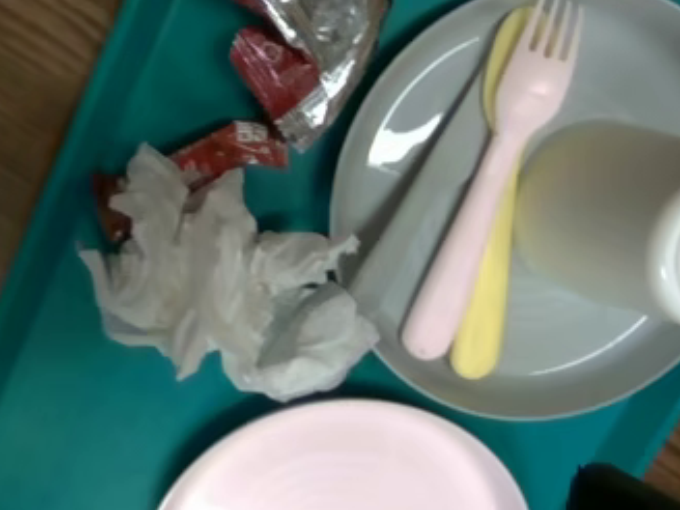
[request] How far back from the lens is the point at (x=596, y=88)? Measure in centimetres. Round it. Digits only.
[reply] 30
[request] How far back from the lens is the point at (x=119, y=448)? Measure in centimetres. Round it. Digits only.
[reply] 30
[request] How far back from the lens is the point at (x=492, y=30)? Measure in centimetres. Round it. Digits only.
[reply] 28
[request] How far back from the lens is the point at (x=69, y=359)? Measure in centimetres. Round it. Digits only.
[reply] 29
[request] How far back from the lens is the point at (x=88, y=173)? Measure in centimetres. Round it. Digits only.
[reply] 27
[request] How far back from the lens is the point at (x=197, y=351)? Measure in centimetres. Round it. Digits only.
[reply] 25
